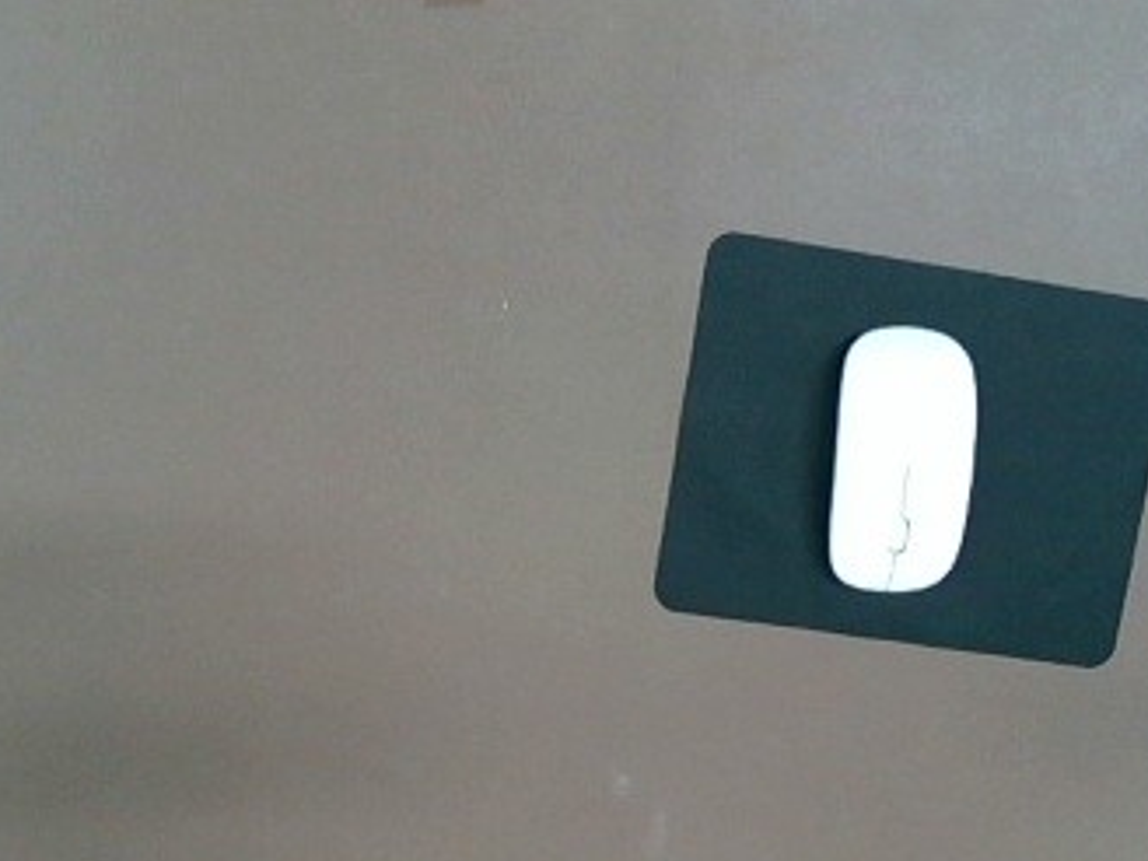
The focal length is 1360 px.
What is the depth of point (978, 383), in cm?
57.9
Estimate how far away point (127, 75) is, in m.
0.543
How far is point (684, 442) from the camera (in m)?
0.575
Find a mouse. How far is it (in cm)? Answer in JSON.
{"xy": [904, 463], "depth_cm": 57.1}
